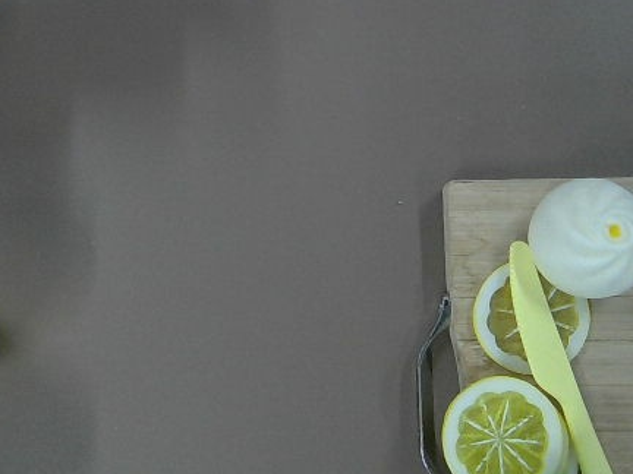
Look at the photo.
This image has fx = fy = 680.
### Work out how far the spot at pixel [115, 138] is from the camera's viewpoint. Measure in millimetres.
385 mm

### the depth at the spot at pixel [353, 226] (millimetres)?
377 mm

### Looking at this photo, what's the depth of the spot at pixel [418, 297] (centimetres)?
37 cm

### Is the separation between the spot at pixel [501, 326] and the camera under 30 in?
Yes

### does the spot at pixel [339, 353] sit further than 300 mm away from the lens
Yes

